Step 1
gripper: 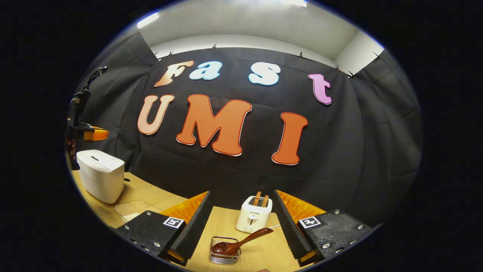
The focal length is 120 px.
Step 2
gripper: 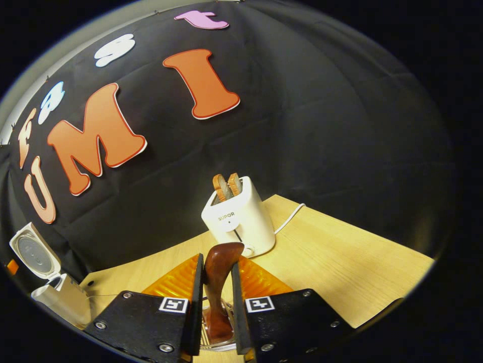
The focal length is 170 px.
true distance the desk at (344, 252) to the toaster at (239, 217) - 22.7 centimeters
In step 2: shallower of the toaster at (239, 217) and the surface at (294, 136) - the toaster at (239, 217)
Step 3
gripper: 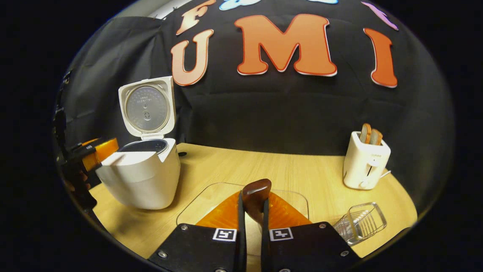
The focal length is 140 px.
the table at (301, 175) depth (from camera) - 41.4 centimeters
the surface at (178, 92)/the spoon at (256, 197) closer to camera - the spoon at (256, 197)
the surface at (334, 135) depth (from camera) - 44.3 centimeters
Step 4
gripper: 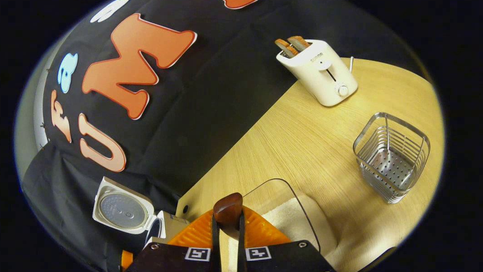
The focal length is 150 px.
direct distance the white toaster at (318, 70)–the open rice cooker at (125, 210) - 76.9 centimeters
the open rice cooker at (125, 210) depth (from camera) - 34.6 centimeters
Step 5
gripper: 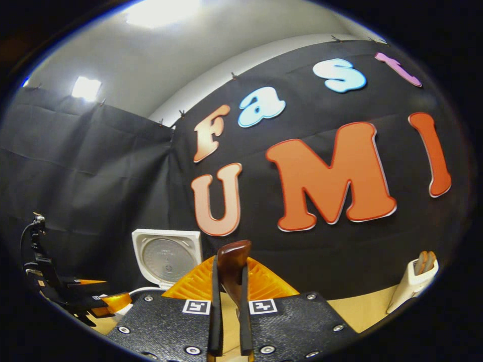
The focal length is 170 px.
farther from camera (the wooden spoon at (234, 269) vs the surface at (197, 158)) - the surface at (197, 158)
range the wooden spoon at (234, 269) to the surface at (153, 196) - 94.7 centimeters
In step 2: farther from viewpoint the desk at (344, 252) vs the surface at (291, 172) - the surface at (291, 172)
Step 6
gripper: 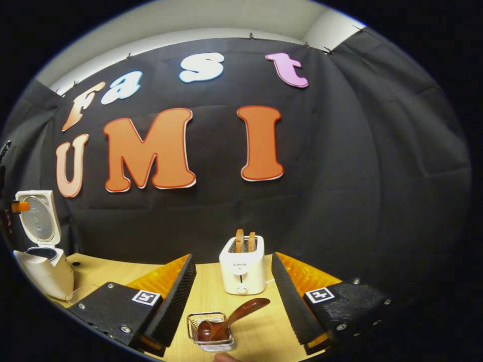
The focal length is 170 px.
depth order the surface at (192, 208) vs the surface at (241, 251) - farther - the surface at (192, 208)
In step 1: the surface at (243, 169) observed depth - 56.9 centimeters
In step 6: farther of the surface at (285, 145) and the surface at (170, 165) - the surface at (285, 145)
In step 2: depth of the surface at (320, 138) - 45.7 centimeters
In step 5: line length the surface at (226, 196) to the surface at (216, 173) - 12.4 centimeters
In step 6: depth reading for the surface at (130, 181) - 45.6 centimeters
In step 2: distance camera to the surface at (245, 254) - 31.2 centimeters
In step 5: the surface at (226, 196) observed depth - 59.6 centimeters
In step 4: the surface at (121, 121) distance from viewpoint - 37.0 centimeters
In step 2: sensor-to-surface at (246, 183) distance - 39.4 centimeters
